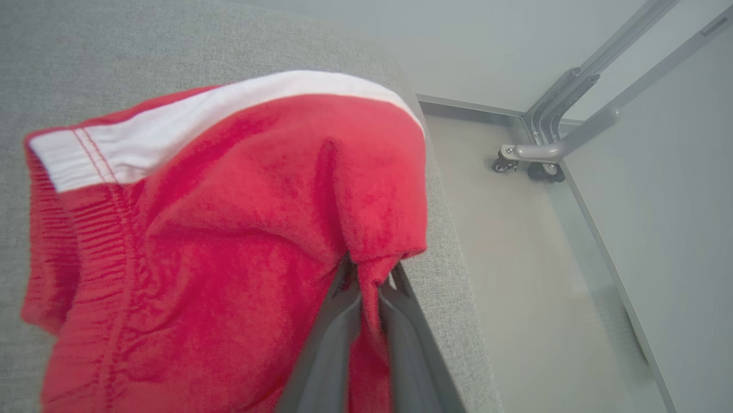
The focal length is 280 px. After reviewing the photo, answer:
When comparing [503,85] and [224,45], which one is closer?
[224,45]

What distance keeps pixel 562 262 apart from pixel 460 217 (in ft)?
0.965

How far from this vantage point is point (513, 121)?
2.746ft

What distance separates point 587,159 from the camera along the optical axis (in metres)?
0.651

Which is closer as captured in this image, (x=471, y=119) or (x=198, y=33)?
(x=198, y=33)

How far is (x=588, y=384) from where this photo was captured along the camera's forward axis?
56.7 centimetres

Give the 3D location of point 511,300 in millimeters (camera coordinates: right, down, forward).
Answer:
(316, 156, 613)

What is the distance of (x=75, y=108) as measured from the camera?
156mm

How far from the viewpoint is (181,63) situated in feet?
0.635

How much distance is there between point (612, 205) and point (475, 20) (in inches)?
19.15

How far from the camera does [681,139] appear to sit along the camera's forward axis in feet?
1.570

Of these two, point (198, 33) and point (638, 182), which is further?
point (638, 182)

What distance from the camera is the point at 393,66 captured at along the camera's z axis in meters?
0.283

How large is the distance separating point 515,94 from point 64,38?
82.6 centimetres

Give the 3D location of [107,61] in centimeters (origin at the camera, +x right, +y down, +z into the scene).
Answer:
(-16.9, -11.0, 17.7)

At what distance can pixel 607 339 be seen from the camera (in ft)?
2.101

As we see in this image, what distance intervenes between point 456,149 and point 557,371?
55.9cm
